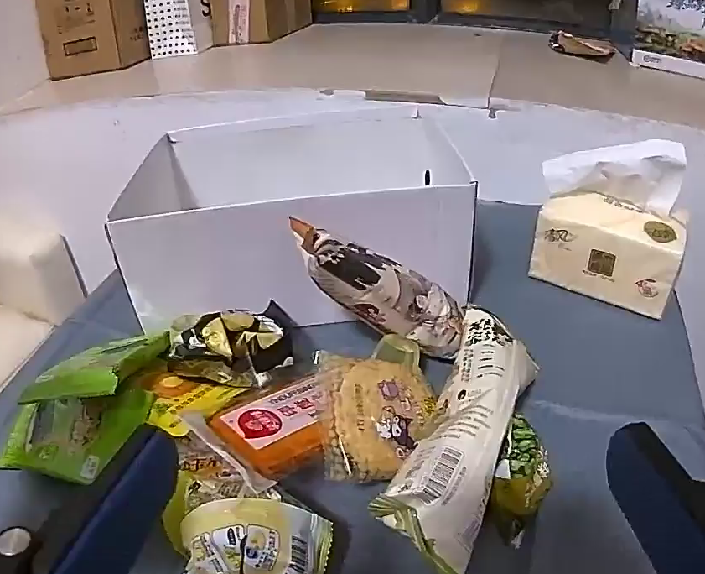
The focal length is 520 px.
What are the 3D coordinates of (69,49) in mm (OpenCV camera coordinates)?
(-575, -467, 841)

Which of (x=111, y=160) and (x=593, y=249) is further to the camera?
(x=111, y=160)

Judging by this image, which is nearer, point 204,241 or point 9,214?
point 204,241

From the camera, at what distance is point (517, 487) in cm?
25.6

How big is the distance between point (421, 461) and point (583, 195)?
286 millimetres

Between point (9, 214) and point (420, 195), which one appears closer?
point (420, 195)

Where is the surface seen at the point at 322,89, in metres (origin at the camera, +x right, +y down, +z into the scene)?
(-0.038, -0.231, 0.576)

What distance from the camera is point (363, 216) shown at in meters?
0.38

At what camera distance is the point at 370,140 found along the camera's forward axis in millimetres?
547

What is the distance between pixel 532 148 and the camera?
1.733 ft

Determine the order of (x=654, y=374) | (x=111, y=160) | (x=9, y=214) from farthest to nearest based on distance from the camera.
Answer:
(x=9, y=214) > (x=111, y=160) > (x=654, y=374)

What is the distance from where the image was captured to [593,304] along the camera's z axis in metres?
0.43

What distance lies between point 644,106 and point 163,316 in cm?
55.1

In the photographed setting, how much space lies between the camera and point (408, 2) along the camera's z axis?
38.21 inches

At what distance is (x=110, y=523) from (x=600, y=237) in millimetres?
410

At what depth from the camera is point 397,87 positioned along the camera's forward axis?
562 mm

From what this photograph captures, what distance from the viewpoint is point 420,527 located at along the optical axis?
229 millimetres

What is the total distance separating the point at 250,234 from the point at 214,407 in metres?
0.13

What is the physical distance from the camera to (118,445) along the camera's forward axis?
0.28 m

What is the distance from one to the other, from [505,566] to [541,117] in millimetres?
440

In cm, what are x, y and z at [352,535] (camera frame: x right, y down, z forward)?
(-0.2, 14.6, 27.9)

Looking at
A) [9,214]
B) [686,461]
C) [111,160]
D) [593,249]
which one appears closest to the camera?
[686,461]

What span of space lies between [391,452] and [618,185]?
0.29m
